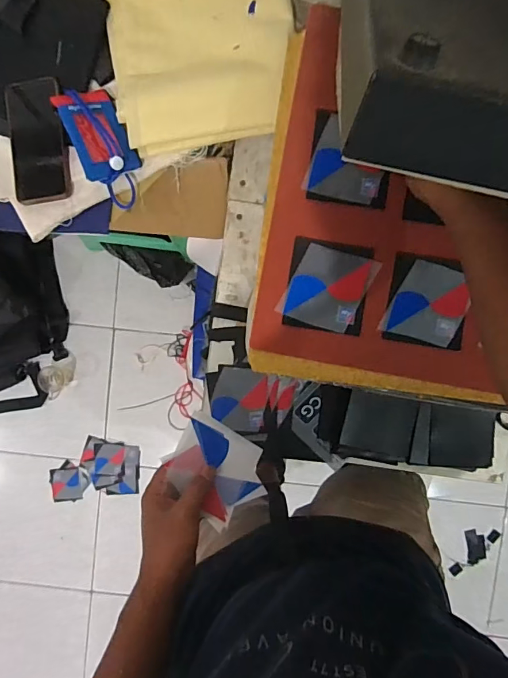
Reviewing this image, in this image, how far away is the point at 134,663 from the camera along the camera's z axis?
356 millimetres

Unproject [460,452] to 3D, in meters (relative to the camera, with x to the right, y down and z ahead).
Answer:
(0.301, 0.169, 0.644)

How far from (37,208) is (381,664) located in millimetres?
649

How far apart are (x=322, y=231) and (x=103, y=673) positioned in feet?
1.600

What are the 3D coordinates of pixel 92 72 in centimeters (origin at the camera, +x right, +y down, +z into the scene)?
(-22.9, -37.3, 62.2)

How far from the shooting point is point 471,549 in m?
1.287

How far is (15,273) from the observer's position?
1.133 m

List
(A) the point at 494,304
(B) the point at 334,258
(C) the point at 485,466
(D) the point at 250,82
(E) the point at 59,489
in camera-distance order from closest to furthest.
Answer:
(A) the point at 494,304 < (B) the point at 334,258 < (D) the point at 250,82 < (C) the point at 485,466 < (E) the point at 59,489

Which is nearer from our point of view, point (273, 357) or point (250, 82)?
point (273, 357)

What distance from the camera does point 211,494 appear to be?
47.8 cm

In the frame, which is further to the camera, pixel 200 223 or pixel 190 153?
pixel 200 223

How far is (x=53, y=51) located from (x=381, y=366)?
617mm

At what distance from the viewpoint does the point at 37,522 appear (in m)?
1.251

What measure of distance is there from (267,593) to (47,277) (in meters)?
1.105

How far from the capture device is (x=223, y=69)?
1.943 feet

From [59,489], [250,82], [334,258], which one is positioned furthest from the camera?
[59,489]

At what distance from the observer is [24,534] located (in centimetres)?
124.8

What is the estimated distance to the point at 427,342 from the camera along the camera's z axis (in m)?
0.504

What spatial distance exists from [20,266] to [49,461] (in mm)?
566

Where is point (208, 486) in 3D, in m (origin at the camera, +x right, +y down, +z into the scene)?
(-0.052, 0.166, 0.474)

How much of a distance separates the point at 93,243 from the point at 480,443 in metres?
1.068

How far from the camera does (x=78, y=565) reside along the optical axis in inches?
49.39

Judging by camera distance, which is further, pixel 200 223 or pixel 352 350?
pixel 200 223
